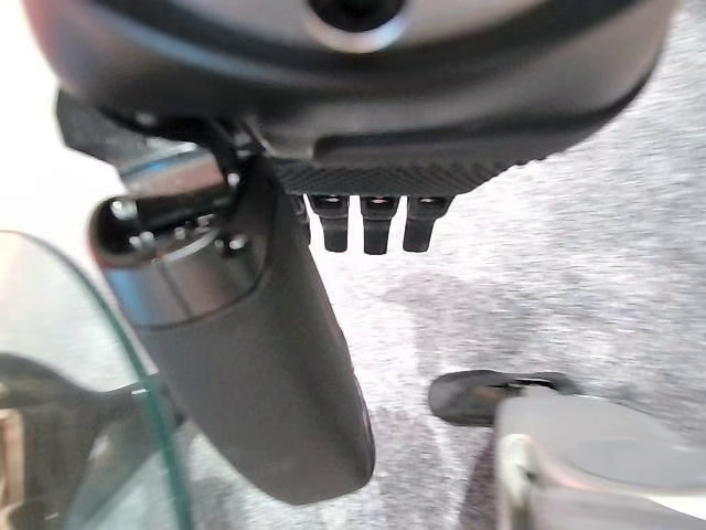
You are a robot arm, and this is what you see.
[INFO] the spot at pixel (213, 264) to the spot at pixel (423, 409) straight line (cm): 51
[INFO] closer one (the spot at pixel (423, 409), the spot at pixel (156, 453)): spot at pixel (156, 453)
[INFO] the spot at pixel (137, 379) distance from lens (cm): 24
